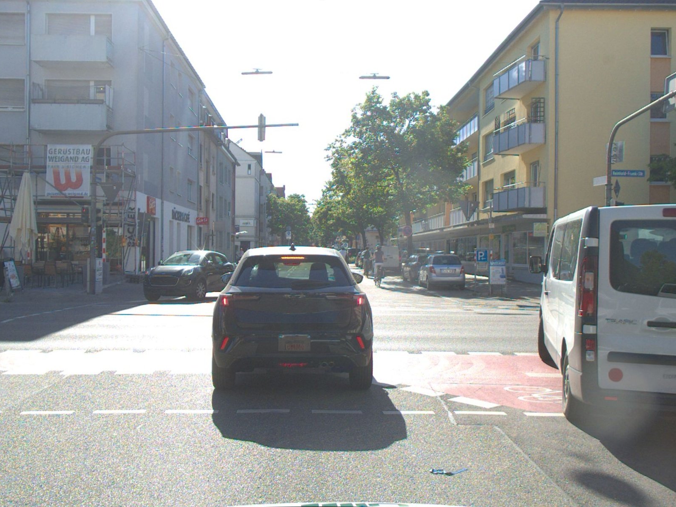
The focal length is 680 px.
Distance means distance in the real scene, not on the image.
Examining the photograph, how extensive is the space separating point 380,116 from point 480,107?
7.99 meters

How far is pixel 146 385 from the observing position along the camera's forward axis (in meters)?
7.74

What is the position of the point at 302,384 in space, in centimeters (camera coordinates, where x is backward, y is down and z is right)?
(-764, 140, -39)

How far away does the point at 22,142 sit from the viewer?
98.5 feet

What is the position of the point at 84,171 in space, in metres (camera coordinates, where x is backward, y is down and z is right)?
(-27.73, -3.20, -10.41)

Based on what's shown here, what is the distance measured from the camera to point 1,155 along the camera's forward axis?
3022 cm

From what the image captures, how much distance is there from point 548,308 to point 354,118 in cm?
3166

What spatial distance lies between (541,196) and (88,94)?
21005 millimetres

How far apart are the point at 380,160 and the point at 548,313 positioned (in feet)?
95.5

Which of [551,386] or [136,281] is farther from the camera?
[136,281]

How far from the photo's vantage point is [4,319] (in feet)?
46.0

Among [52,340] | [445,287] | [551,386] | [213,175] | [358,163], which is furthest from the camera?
[213,175]

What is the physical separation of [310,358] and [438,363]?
2.94 meters

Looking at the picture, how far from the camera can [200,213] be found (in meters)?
48.4

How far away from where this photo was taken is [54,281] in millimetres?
27820

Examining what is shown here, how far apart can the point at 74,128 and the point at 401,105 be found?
19.8m

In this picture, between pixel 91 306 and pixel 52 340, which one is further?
pixel 91 306

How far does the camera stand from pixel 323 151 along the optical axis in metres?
71.9

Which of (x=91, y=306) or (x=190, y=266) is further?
(x=190, y=266)

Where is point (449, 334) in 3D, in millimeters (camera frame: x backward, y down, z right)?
(-12398, 1391, 2008)

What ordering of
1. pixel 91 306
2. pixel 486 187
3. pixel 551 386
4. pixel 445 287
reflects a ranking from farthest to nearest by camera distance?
1. pixel 486 187
2. pixel 445 287
3. pixel 91 306
4. pixel 551 386

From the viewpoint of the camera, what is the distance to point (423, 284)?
32843mm

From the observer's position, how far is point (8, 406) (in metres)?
6.80
